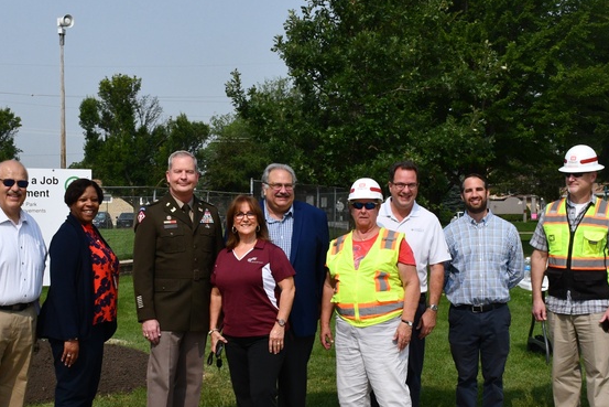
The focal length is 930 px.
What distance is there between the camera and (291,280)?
19.8 ft

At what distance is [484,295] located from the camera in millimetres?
6637

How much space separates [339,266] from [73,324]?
5.87 feet

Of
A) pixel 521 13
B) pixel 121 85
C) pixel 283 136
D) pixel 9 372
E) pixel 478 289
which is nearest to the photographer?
pixel 9 372

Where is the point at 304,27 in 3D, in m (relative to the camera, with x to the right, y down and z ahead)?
(-0.01, -3.06, 16.32)

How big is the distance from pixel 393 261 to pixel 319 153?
10.1 metres

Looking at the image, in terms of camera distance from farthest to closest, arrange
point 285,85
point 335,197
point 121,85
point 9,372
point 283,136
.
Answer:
point 285,85 → point 121,85 → point 335,197 → point 283,136 → point 9,372

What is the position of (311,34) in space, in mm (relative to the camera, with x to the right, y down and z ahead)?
(107, -2946, 16419)

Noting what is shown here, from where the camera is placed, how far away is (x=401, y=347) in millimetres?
6158

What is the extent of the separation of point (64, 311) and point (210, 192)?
16958mm

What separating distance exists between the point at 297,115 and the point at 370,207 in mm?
10235

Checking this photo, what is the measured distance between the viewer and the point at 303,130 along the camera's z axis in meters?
15.9

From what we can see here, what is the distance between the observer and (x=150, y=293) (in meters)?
5.90

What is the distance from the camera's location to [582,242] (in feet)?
21.8

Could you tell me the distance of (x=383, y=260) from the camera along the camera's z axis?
610 centimetres

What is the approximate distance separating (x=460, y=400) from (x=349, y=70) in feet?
31.5

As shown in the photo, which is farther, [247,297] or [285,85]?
[285,85]

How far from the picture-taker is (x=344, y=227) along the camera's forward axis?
21.0 metres

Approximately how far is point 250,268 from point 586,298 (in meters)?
2.44

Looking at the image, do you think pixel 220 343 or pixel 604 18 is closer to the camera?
pixel 220 343

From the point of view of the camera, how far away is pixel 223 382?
334 inches

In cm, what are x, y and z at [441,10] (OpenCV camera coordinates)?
(252, -357, 1759)

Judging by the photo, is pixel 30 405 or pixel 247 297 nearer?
pixel 247 297
